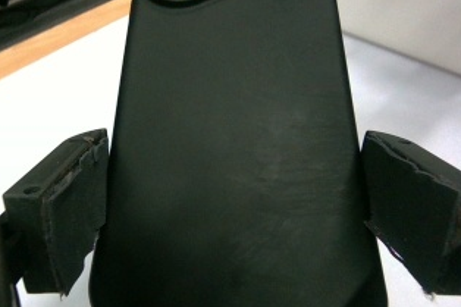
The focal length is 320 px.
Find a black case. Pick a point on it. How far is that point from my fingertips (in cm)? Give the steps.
Where the fingertips would meet: at (231, 159), depth: about 11.4 cm
Black case: at (235, 235), depth: about 8.6 cm
Ahead = object depth - fingertip depth = 8.6 - 11.4 = -2.8 cm
Right of the fingertips: about -0.1 cm
Down from the fingertips: about 1.9 cm
Total distance = sqrt(ahead^2 + right^2 + down^2) = sqrt((-2.8)^2 + (-0.1)^2 + 1.9^2) = 3.4 cm
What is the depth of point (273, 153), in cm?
9.3
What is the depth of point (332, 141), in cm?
9.2
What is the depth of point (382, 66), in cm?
31.0
